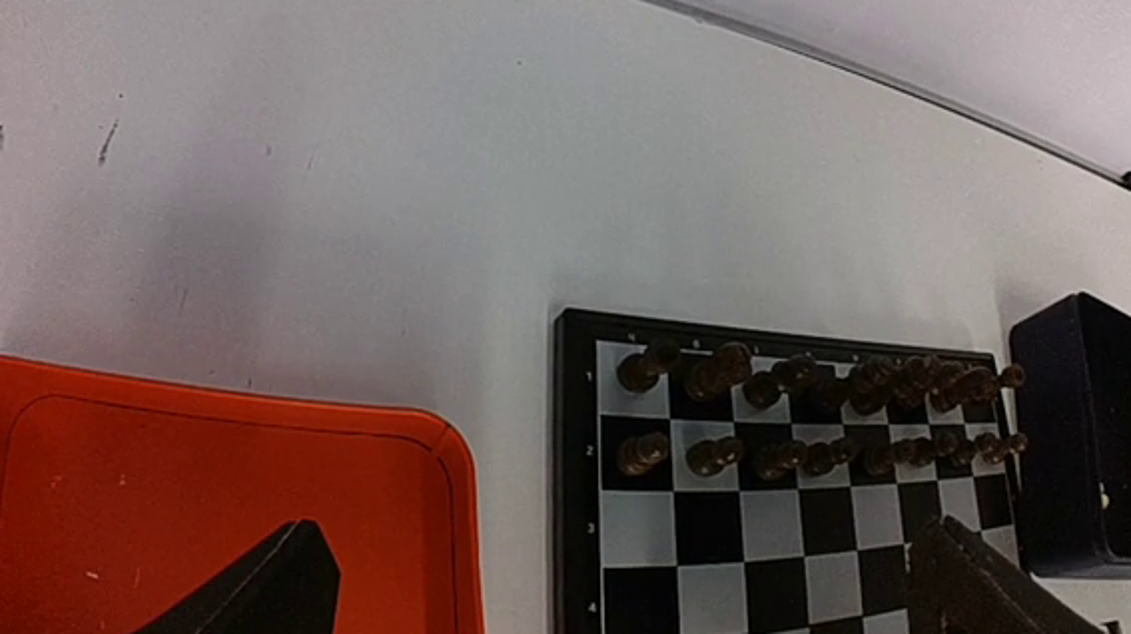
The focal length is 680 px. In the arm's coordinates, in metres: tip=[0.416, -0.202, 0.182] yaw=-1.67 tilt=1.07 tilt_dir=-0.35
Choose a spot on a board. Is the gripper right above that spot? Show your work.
Board: pixel (733, 591)
Where the gripper would land: (433, 589)
Error right in the picture: about 0.119 m
Error up in the picture: about 0.003 m
Picture right, in the arm's axes = (cos(yaw), sin(yaw)) = (cos(-1.67), sin(-1.67)) = (-0.099, -0.995)
Picture up, in the arm's axes = (-sin(yaw), cos(yaw)) = (0.995, -0.099)
Move = error right * picture right + error up * picture up = 0.119 * (-0.099, -0.995) + 0.003 * (0.995, -0.099) = (-0.009, -0.119) m
Target = tip + move = (0.416, -0.202) + (-0.009, -0.119) = (0.407, -0.321) m
Length of the move = sqrt((-0.009)^2 + (-0.119)^2) = 0.119 m
Lined up (within 0.02 m)? 0.119 >= 0.02, so no
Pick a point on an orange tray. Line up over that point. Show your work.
Orange tray: pixel (140, 483)
Where the gripper would land: (433, 589)
Error right in the picture: about -0.118 m
Error up in the picture: about 0.019 m
Picture right, in the arm's axes = (cos(yaw), sin(yaw)) = (cos(-1.67), sin(-1.67)) = (-0.099, -0.995)
Picture up, in the arm's axes = (-sin(yaw), cos(yaw)) = (0.995, -0.099)
Move = error right * picture right + error up * picture up = -0.118 * (-0.099, -0.995) + 0.019 * (0.995, -0.099) = (0.031, 0.116) m
Target = tip + move = (0.416, -0.202) + (0.031, 0.116) = (0.447, -0.086) m
Length of the move = sqrt(0.031^2 + 0.116^2) = 0.120 m
Lined up before moving (within 0.02 m)? 0.120 >= 0.02, so no
